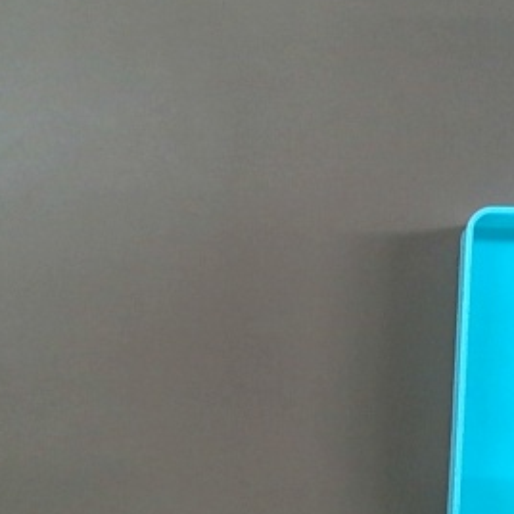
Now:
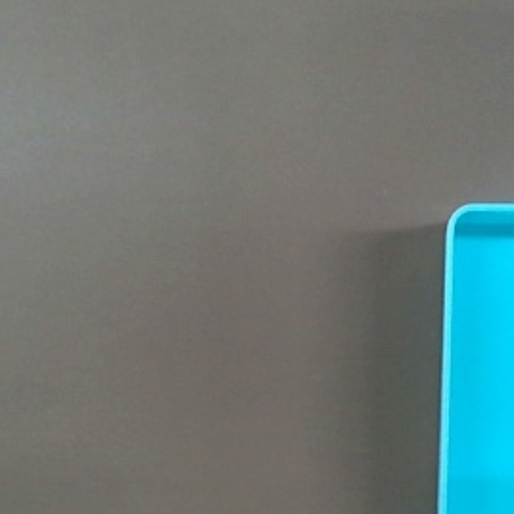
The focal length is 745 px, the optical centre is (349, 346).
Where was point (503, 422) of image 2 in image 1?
[513, 425]
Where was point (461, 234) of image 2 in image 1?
[479, 238]
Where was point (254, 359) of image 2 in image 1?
[269, 358]
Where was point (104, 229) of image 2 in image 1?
[125, 226]
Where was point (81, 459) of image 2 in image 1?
[96, 453]
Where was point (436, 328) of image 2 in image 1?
[449, 331]
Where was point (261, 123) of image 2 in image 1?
[282, 126]
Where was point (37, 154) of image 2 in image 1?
[61, 152]
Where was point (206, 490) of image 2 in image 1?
[219, 486]
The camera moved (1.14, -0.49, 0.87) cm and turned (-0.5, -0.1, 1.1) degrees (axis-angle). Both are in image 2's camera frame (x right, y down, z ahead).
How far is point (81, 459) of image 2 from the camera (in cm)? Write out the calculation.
In image 1: (96, 453)
Lens distortion: small
Without the rotation = (96, 453) rotated by (0.5, 0.1, -1.1) degrees = (100, 451)
Shift in x = 100 - 81 = 19 px
Pixels from centre = 100 - 349 = -249 px
Depth = (focal length * move right - pixels from centre * move ahead) / shift = (745 * 1.14 - (-249) * 0.87) / 19 = (849.3 - (-216.63)) / 19 = 1065.93 / 19 = 56.1 cm
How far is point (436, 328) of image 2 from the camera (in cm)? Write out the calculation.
In image 1: (449, 331)
Lens distortion: small
Without the rotation = (449, 331) rotated by (0.5, 0.1, -1.1) degrees = (450, 323)
Shift in x = 450 - 436 = 14 px
Pixels from centre = 450 - 349 = 101 px
Depth = (focal length * move right - pixels from centre * move ahead) / shift = (745 * 1.14 - 101 * 0.87) / 14 = (849.3 - 87.87) / 14 = 761.43 / 14 = 54.4 cm
